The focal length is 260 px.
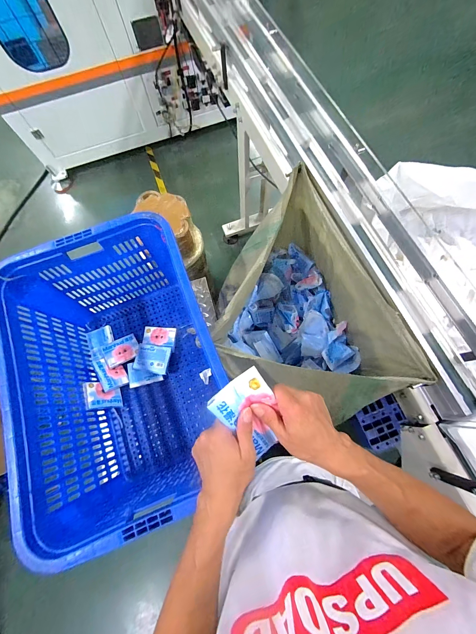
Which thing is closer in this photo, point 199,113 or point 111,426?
point 111,426

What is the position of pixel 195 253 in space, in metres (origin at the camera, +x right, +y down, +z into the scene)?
(-0.184, -0.277, 1.151)

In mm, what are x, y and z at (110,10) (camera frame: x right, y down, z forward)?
(-782, -1887, 1619)

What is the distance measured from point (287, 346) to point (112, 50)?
7.631ft

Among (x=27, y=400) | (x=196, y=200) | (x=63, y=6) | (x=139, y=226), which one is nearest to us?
(x=27, y=400)

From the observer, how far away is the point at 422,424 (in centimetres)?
62.7

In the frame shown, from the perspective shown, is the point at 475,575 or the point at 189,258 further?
the point at 189,258

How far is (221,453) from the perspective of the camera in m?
0.363

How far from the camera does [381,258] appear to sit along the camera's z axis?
29.50 inches

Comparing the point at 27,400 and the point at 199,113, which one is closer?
the point at 27,400

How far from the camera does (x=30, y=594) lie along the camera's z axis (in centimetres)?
157.4

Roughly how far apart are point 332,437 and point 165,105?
2.731m

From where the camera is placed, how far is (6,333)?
2.285 feet

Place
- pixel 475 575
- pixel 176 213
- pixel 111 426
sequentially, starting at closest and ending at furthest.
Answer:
pixel 475 575, pixel 111 426, pixel 176 213

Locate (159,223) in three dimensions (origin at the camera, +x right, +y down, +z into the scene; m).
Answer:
(-0.220, -0.265, 0.743)

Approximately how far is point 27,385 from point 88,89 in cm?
228.2

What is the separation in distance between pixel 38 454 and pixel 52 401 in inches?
5.68

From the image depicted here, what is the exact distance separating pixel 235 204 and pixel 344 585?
2628 mm

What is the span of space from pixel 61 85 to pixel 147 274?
1.885 m

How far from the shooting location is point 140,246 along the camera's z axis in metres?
0.858

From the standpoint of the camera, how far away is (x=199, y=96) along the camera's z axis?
2.199 metres

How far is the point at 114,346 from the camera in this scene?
985 mm

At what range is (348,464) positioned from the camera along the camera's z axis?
35.4 centimetres
